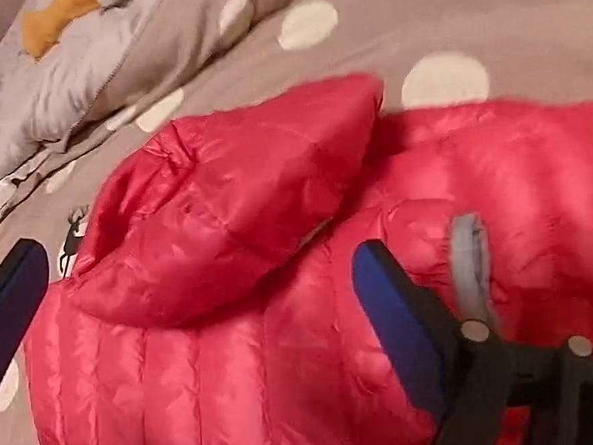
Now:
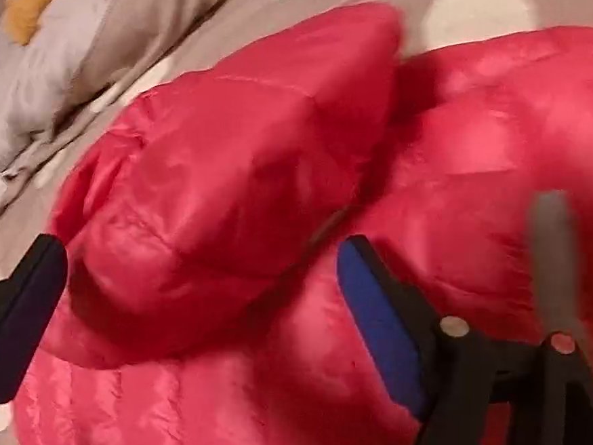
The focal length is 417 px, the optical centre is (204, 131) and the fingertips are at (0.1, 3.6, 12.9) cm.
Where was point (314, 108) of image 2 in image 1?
[317, 151]
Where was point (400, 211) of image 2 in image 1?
[368, 223]
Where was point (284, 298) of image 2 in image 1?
[284, 279]
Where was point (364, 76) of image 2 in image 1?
[351, 130]
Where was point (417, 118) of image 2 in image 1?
[387, 159]
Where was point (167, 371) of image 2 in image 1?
[187, 337]
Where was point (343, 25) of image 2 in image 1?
[341, 90]
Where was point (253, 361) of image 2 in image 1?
[258, 327]
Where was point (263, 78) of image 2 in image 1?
[284, 126]
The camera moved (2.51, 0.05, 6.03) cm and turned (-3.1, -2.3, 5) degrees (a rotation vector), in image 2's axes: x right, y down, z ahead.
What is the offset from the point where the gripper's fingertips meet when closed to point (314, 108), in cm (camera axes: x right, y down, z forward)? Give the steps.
Match in image 1: (317, 151)
Lens distortion: too large to triangulate
Depth ≈ 11.4 cm
Right of the camera = (x - centre x) · depth / focal length = (314 - 204) · 11.4 / 417 = 3.0 cm
Down from the camera = (y - centre y) · depth / focal length = (108 - 131) · 11.4 / 417 = -0.6 cm
Offset = (right, down, depth) - fingertips = (3.0, -0.6, 11.4) - (0.1, 3.6, 12.9) = (2.9, -4.2, -1.5) cm
Between the fingers? no
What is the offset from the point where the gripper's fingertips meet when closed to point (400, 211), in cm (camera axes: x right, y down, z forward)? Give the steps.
Match in image 1: (368, 223)
Lens distortion: noticeable, but triangulation still works here
Without the rotation = (368, 223) rotated by (3.1, 2.3, -5) degrees = (392, 186)
Disparity in y = 186 - 211 = -25 px
Pixels from centre = 186 - 131 = 55 px
Depth = (focal length · move down - pixels from centre · move ahead) / disparity = (417 · 0.05 - 55 · 6.03) / (-25) = (20.85 - 331.65) / (-25) = -310.8 / (-25) = 12.4 cm
Right of the camera ≈ 6.4 cm
Down from the camera ≈ 2.6 cm
Offset = (right, down, depth) - fingertips = (6.4, 2.6, 12.4) - (0.1, 3.6, 12.9) = (6.3, -1.0, -0.5) cm
Between the fingers? no
